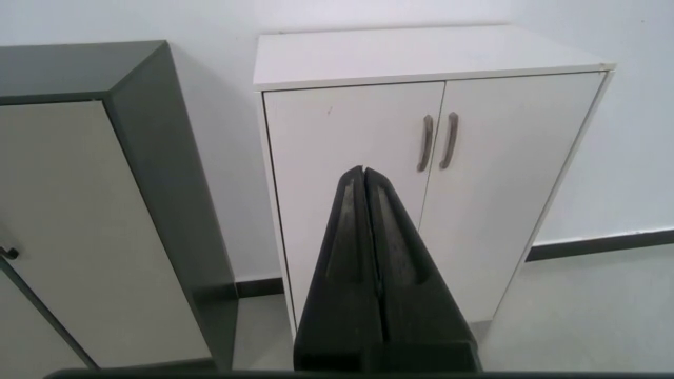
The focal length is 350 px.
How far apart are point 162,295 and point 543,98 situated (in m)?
0.724

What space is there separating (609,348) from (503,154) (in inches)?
31.67

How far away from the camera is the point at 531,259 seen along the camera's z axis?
1.156 meters

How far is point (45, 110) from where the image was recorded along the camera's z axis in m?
0.419

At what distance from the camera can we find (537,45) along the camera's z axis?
58.1 centimetres

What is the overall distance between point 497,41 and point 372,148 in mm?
313

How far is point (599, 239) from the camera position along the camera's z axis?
1.185 m

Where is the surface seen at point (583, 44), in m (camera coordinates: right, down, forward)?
(0.539, -0.327, 0.757)

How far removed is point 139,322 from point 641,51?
1.233m

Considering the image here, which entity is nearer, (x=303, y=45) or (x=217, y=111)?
(x=303, y=45)

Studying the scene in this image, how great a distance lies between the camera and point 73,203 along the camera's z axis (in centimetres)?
49.9

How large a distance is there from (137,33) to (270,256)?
0.630 metres

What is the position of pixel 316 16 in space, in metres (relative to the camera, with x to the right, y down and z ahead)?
(-0.042, -0.339, 0.659)

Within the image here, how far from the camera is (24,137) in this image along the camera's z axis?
0.433 meters

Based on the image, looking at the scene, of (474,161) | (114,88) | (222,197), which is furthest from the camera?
(222,197)

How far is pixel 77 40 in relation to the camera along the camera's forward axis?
621 mm

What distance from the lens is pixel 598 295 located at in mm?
1079

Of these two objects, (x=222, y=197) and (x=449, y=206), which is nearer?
(x=449, y=206)

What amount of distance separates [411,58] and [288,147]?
9.06 inches

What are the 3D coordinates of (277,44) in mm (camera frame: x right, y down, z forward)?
(-105, -258, 598)

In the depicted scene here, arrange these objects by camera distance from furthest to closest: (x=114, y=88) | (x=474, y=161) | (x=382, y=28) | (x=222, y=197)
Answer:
1. (x=222, y=197)
2. (x=382, y=28)
3. (x=474, y=161)
4. (x=114, y=88)

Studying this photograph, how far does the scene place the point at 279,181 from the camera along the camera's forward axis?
0.522 meters
